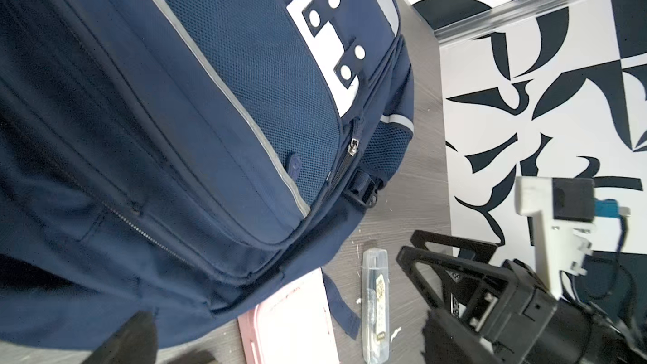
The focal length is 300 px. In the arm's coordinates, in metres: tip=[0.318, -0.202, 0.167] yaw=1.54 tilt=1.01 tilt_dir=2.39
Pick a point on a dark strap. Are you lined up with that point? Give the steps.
Dark strap: at (343, 314)
Going straight down, the gripper lands at: (153, 291)
Offset right in the image ≈ 0.253 m
Offset up in the image ≈ -0.060 m
Image right, in the arm's axes = (cos(yaw), sin(yaw)) = (cos(1.54), sin(1.54)) = (0.031, 1.000)
Image up, in the arm's axes = (-sin(yaw), cos(yaw)) = (-1.000, 0.031)
Move = offset right × image right + offset up × image up = 0.253 × (0.031, 1.000) + (-0.060) × (-1.000, 0.031) = (0.068, 0.251) m
Target = tip + move = (0.318, -0.202) + (0.068, 0.251) = (0.386, 0.049) m
Length of the move = √(0.068² + 0.251²) = 0.260 m
Lined up (within 0.02 m)? 0.260 ≥ 0.02, so no
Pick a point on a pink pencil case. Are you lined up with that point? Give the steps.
Pink pencil case: at (289, 341)
Going straight down, the gripper lands at: (153, 291)
Offset right in the image ≈ 0.132 m
Offset up in the image ≈ -0.055 m
Image right, in the arm's axes = (cos(yaw), sin(yaw)) = (cos(1.54), sin(1.54)) = (0.031, 1.000)
Image up, in the arm's axes = (-sin(yaw), cos(yaw)) = (-1.000, 0.031)
Move = offset right × image right + offset up × image up = 0.132 × (0.031, 1.000) + (-0.055) × (-1.000, 0.031) = (0.059, 0.130) m
Target = tip + move = (0.318, -0.202) + (0.059, 0.130) = (0.377, -0.072) m
Length of the move = √(0.059² + 0.130²) = 0.143 m
Lined up (within 0.02 m)? 0.143 ≥ 0.02, so no
